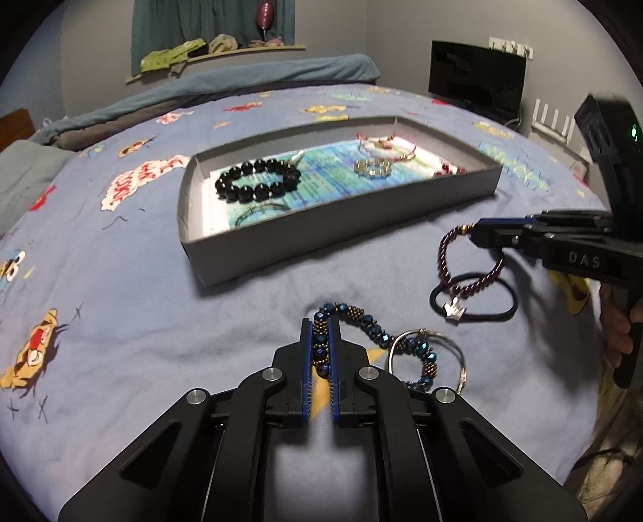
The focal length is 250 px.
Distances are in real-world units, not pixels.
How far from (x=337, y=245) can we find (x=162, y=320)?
0.403 ft

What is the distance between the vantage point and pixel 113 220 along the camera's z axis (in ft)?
0.676

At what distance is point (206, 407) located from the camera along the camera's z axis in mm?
58

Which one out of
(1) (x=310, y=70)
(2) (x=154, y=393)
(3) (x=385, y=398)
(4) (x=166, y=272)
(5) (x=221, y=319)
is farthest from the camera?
(1) (x=310, y=70)

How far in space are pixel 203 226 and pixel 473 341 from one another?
21.1cm

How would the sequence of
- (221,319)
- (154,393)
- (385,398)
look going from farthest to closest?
1. (221,319)
2. (154,393)
3. (385,398)

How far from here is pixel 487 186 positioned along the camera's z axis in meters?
0.197

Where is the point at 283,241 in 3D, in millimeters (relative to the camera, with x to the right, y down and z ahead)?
(-22, -14, 144)

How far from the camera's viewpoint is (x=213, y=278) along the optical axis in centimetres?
14.0

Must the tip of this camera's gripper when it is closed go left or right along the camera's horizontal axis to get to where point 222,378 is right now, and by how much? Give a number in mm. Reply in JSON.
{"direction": "left", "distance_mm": 46}

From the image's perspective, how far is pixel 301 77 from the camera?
910 millimetres

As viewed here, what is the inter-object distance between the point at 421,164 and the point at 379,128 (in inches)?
4.08

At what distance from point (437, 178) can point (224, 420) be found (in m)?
0.189

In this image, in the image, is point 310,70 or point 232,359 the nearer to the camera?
point 232,359

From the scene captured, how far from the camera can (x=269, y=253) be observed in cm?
14.5

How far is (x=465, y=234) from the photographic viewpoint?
0.543 ft

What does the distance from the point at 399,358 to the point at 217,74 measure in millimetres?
1244

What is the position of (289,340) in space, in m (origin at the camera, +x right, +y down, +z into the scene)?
(-0.016, 0.037, 0.118)

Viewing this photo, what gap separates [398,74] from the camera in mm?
1577

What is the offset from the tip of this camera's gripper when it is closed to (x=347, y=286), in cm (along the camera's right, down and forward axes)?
(1.5, -2.3, 1.0)

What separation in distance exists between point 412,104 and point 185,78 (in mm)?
965

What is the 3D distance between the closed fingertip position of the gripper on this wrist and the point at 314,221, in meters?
0.062

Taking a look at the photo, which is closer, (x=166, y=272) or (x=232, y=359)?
(x=232, y=359)

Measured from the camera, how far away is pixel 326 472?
0.255 feet

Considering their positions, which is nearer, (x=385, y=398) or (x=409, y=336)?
(x=385, y=398)

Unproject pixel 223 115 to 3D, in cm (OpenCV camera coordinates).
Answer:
(-27.2, -41.7, 55.6)

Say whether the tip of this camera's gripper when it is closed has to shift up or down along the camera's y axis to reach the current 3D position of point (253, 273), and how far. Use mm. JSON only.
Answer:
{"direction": "up", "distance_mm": 30}
